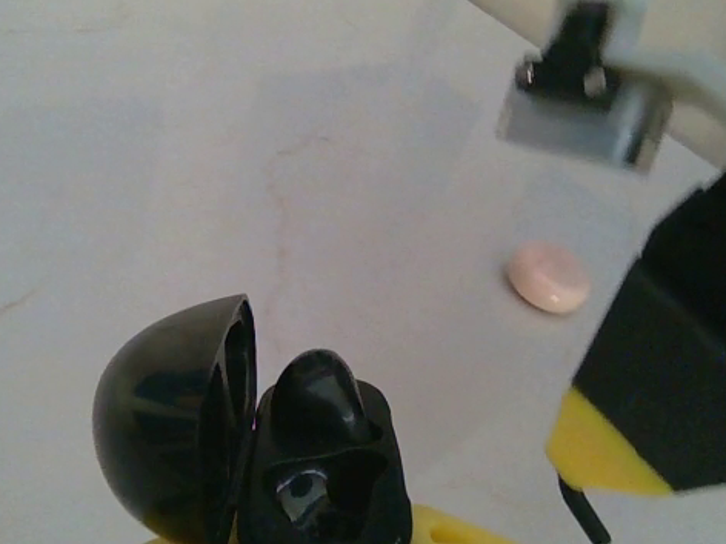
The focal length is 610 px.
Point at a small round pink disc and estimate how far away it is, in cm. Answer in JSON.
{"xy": [546, 272], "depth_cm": 34.6}
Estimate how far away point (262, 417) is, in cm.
8.6
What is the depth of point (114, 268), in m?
0.28
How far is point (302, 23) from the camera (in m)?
0.53
